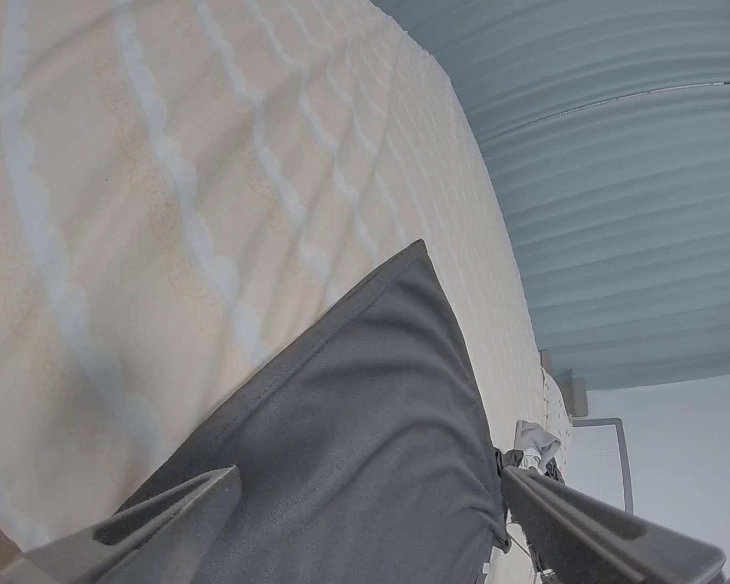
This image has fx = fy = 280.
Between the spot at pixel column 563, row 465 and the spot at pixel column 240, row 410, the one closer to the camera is the spot at pixel column 240, row 410.
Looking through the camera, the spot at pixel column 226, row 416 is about 12.8 cm away.
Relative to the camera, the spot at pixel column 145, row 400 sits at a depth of 10.2 cm.
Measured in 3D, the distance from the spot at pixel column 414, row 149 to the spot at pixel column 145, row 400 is 48.1 cm.
